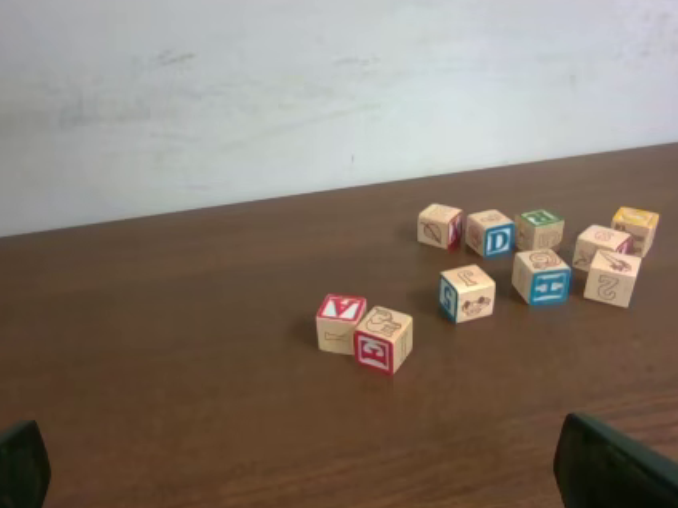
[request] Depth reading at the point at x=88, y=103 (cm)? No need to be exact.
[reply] 54 centimetres
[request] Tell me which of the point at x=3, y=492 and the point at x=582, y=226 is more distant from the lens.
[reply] the point at x=582, y=226
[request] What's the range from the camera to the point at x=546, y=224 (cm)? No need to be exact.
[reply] 46 centimetres
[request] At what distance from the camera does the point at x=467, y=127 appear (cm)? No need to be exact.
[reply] 63 centimetres
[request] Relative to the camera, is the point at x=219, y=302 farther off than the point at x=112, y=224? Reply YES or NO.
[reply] NO
